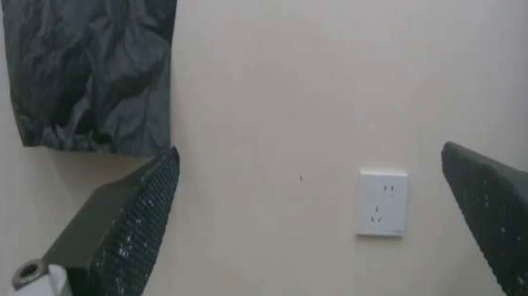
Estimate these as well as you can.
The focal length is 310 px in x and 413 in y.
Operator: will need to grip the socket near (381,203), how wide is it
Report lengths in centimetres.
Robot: 9.6
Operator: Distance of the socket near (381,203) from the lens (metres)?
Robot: 0.586
